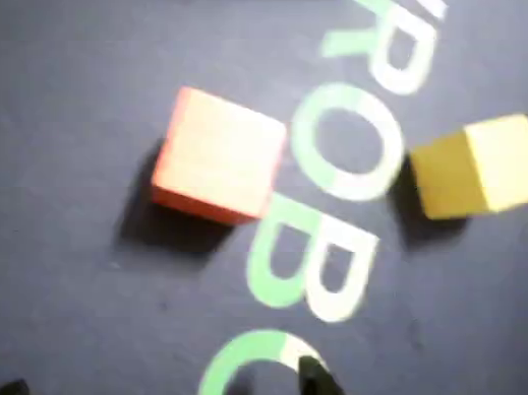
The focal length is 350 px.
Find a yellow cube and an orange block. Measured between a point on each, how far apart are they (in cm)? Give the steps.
Yellow cube: at (481, 169), depth ≈ 12.0 cm
Orange block: at (221, 152), depth ≈ 8.9 cm
Offset across the image ≈ 8.6 cm
Depth offset = 12.0 - 8.9 = 3.1 cm
Total distance = √(offset across the image² + depth offset²) = √(8.6² + 3.1²) = 9.1 cm
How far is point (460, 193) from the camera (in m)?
0.129
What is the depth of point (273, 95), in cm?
12.9
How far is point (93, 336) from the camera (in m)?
0.106
